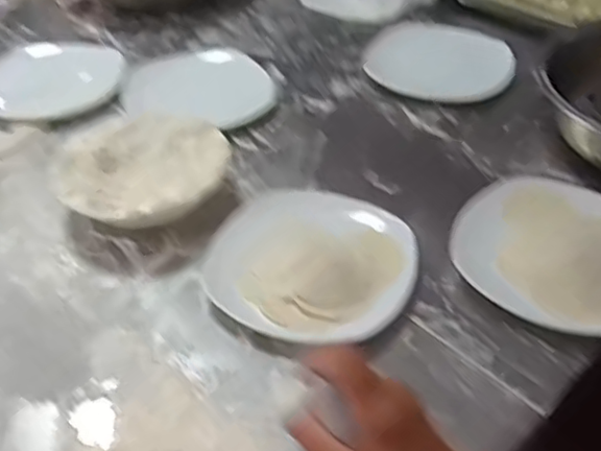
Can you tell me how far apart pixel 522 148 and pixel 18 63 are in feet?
2.148

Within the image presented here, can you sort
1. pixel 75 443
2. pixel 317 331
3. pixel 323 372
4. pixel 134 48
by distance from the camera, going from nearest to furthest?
pixel 323 372 < pixel 75 443 < pixel 317 331 < pixel 134 48

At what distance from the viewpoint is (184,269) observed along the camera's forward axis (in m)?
0.619

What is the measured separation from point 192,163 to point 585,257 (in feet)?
1.241

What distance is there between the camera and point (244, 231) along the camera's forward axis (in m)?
0.646

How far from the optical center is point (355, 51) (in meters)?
0.939

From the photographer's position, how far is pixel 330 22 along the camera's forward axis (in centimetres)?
100.5

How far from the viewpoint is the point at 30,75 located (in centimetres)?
89.2

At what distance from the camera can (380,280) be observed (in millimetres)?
587

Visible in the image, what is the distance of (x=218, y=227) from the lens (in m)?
0.668

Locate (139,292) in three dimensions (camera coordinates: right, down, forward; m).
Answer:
(-0.147, 0.061, 0.602)

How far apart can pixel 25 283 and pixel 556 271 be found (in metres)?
0.481

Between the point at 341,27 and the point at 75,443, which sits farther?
the point at 341,27

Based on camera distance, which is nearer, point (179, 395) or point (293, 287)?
point (179, 395)

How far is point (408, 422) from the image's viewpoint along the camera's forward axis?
0.383 metres

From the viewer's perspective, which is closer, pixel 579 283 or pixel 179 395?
pixel 179 395

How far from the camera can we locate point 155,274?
61.9 cm

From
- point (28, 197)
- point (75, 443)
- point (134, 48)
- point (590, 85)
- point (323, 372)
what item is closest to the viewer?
point (323, 372)

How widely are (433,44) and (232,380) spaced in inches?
23.85

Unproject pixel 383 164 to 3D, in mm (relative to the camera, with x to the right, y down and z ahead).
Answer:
(92, -68, 741)

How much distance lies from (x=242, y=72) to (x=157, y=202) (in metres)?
0.287

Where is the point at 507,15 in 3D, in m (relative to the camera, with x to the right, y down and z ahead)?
(0.300, -0.305, 0.967)
